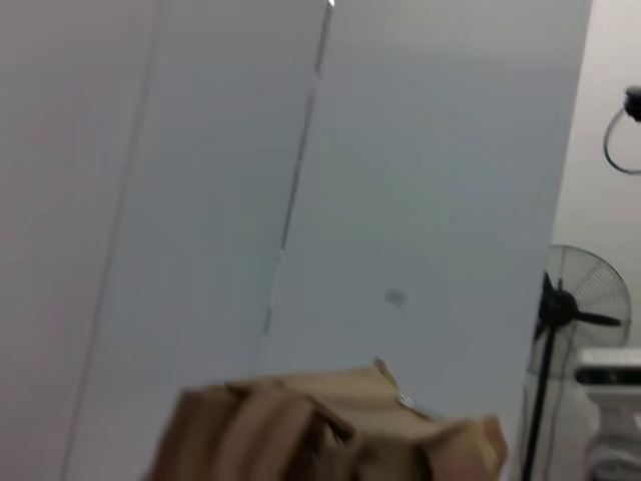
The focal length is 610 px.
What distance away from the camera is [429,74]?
959 millimetres

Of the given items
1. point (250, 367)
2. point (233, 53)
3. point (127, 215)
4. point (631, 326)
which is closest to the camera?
point (127, 215)

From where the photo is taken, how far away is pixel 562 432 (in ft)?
6.936

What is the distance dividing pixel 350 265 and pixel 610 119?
1.600 meters

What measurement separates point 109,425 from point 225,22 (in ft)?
1.692

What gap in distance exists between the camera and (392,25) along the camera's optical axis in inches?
38.84

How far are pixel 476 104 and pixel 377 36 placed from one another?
0.200 metres

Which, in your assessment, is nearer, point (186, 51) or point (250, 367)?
point (186, 51)

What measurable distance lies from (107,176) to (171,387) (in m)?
0.323

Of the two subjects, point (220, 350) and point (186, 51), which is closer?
point (186, 51)

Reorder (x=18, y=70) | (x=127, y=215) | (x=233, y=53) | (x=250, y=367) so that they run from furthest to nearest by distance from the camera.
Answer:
(x=250, y=367)
(x=233, y=53)
(x=127, y=215)
(x=18, y=70)

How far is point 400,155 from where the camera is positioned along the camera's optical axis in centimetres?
96.0

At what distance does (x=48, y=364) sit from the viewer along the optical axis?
625 millimetres

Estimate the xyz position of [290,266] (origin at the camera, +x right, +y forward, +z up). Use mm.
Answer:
(-38, 998, -38)

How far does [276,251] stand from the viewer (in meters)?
1.008

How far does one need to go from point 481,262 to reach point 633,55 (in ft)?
5.404

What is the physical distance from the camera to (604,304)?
2138 mm

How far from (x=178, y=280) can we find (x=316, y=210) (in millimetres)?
290

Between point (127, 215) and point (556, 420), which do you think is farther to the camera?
point (556, 420)

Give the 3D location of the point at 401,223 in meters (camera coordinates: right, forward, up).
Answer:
(0.136, 0.949, 0.030)

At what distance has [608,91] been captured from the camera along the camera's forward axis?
7.092 feet

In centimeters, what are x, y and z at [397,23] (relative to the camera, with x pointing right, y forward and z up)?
(13.3, 98.5, 35.2)

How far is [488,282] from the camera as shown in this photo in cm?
90.4
